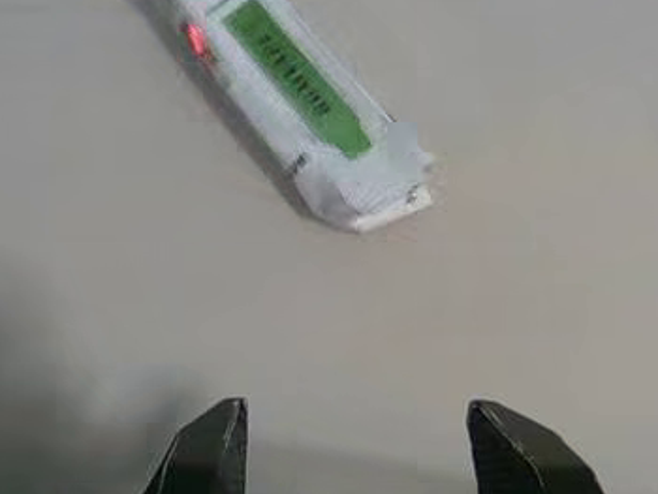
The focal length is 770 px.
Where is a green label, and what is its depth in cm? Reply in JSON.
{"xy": [290, 70], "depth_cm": 29.2}
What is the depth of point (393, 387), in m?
0.290
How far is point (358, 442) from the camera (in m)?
0.289
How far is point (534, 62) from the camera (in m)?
0.328
